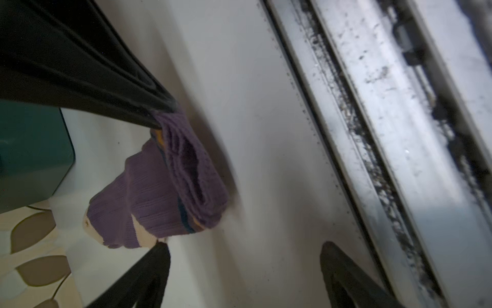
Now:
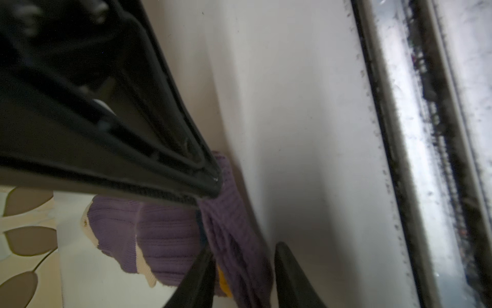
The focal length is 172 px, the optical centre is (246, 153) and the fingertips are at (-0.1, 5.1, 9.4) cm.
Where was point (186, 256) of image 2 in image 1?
[169, 208]
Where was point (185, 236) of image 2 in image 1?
[165, 193]
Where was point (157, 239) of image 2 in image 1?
[144, 201]
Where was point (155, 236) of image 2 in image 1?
[142, 200]
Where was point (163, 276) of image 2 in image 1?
[154, 229]
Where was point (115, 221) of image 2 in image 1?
[113, 212]
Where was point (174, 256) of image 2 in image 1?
[160, 211]
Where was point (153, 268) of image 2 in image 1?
[145, 226]
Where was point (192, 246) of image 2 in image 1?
[172, 198]
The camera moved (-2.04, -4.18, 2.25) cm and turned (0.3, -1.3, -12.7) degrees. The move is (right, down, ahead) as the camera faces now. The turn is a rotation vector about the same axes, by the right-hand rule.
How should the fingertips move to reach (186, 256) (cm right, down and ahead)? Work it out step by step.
Same point in image 1: (169, 208)
Lens distortion: small
Without the rotation = (169, 208) rotated by (-0.3, 1.3, 12.7) degrees = (163, 191)
Shift in y = 191 - 256 = -65 px
Pixels from centre = 191 - 153 = 38 px
Depth = (focal length · move down - pixels from centre · move ahead) / shift = (172 · (-4.18) - 38 · 2.25) / (-65) = (-718.96 - 85.5) / (-65) = -804.46 / (-65) = 12.4 cm
Right of the camera ≈ -4.3 cm
Down from the camera ≈ 6.9 cm
Offset = (right, down, depth) - fingertips = (-4.3, 6.9, 12.4) - (-0.1, 5.1, 9.4) = (-4.2, 1.8, 3.0) cm
Between the fingers? no
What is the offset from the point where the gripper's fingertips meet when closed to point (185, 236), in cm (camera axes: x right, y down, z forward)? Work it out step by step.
Same point in image 1: (165, 193)
Lens distortion: small
Without the rotation = (165, 193) rotated by (-0.3, 1.3, 12.7) degrees = (163, 175)
Shift in y = 175 - 236 = -61 px
Pixels from centre = 175 - 153 = 22 px
Depth = (focal length · move down - pixels from centre · move ahead) / shift = (172 · (-4.18) - 22 · 2.25) / (-61) = (-718.96 - 49.5) / (-61) = -768.46 / (-61) = 12.6 cm
Right of the camera ≈ -4.4 cm
Down from the camera ≈ 5.7 cm
Offset = (right, down, depth) - fingertips = (-4.4, 5.7, 12.6) - (-0.1, 5.1, 9.4) = (-4.3, 0.6, 3.2) cm
Between the fingers? no
